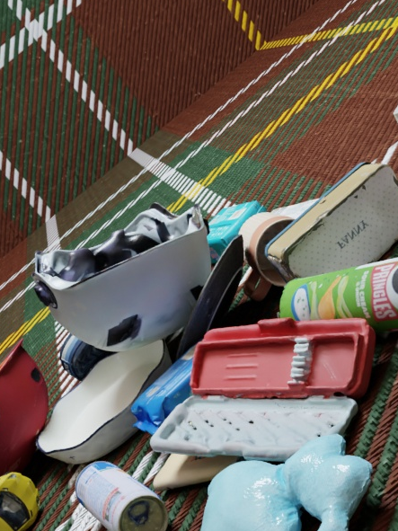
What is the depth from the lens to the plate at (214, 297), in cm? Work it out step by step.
Edges: (240, 236), (179, 358)
Actual size across the line of sight ≈ 16.6 cm
Size in the image = √((240 − 179)² + (358 − 236)²) = 136 px
Focal length ≈ 820 px
Distance = focal length × actual size / size in the image = 820 × 16.6 / 136 = 100.1 cm
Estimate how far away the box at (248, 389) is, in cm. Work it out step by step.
Edges: (150, 444), (373, 330)
Actual size across the line of sight ≈ 23.3 cm
Size in the image = √((373 − 150)² + (444 − 330)²) = 250 px
Distance = focal length × actual size / size in the image = 820 × 23.3 / 250 = 76.4 cm
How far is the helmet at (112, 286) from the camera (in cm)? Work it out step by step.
Edges: (38, 297), (207, 226)
Actual size across the line of sight ≈ 23.0 cm
Size in the image = √((207 − 38)² + (297 − 226)²) = 183 px
Distance = focal length × actual size / size in the image = 820 × 23.0 / 183 = 103.1 cm
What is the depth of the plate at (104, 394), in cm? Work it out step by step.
Edges: (49, 456), (166, 343)
Actual size across the line of sight ≈ 20.7 cm
Size in the image = √((166 − 49)² + (456 − 343)²) = 163 px
Distance = focal length × actual size / size in the image = 820 × 20.7 / 163 = 104.1 cm
